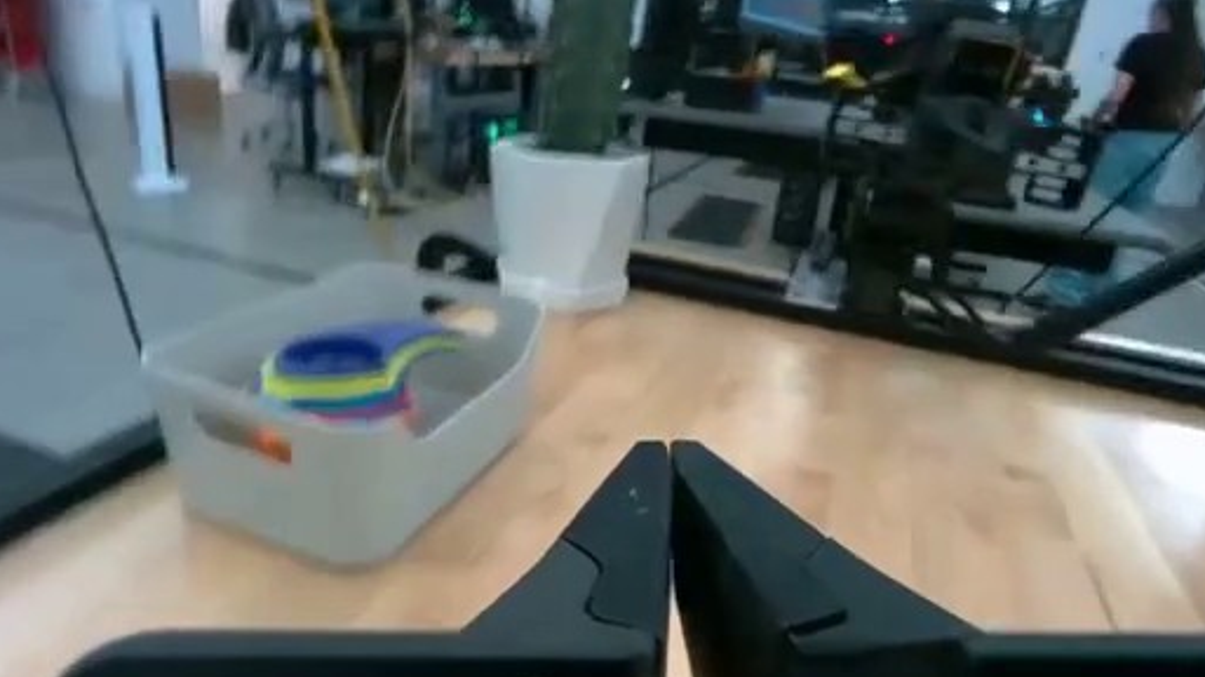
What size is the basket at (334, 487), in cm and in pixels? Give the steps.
Physical span ≈ 20.4 cm
Edges: (181, 486), (535, 346)
Span in the image = √((535 - 181)² + (486 - 346)²) = 381 px
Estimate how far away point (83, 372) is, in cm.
216.9
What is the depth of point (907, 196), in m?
0.68
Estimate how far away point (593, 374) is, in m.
0.57
